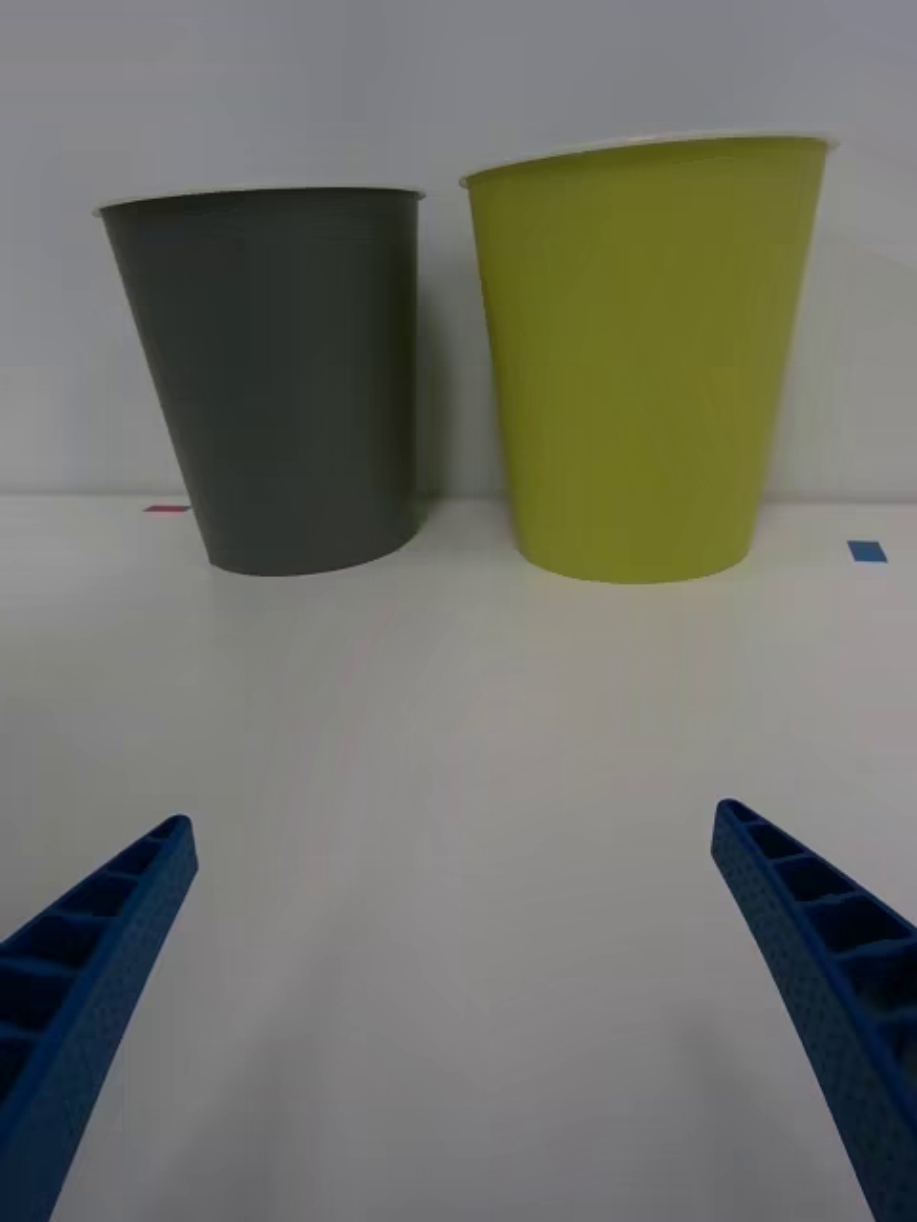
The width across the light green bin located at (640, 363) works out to 169 mm.
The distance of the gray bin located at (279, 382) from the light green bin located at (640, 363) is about 209 mm.
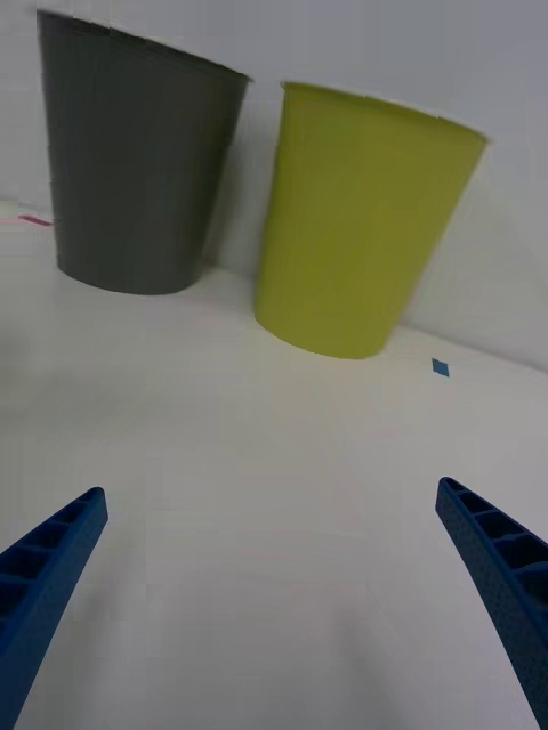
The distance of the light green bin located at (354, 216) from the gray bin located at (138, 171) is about 202 mm.
